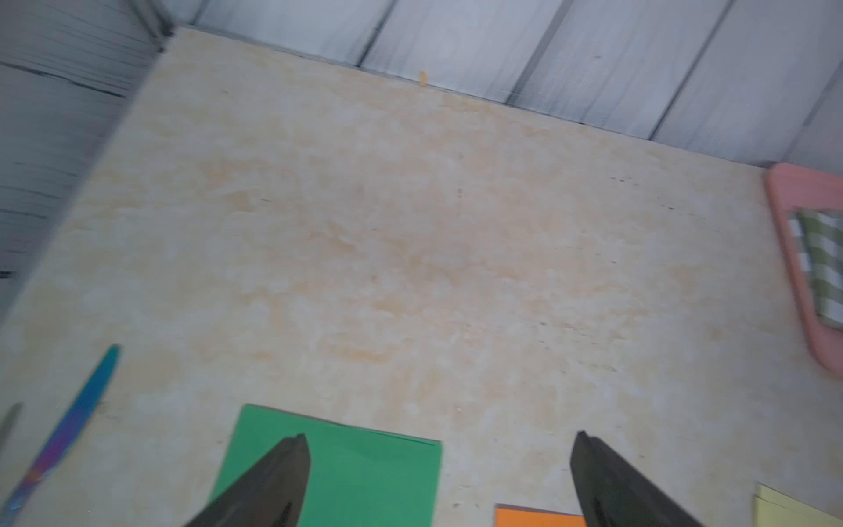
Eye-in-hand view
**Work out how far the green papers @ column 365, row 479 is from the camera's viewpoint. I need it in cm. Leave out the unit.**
26.1

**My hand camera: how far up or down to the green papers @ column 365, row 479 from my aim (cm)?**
down by 18.0

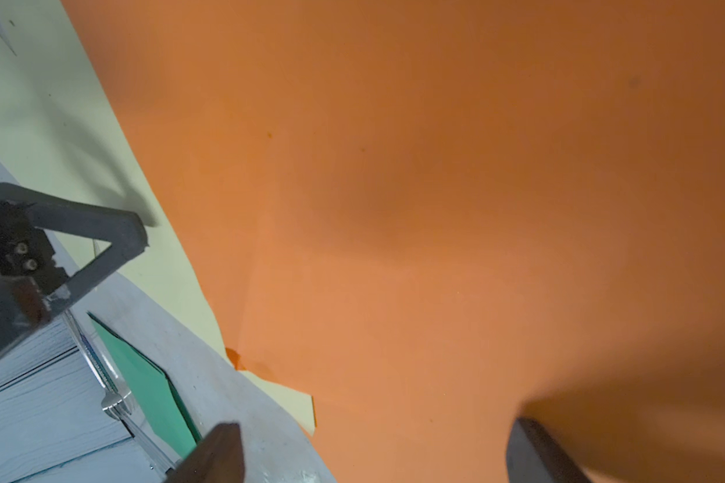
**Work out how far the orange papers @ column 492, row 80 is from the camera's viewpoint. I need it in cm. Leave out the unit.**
6.1

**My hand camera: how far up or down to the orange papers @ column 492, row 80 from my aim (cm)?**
up by 7.7

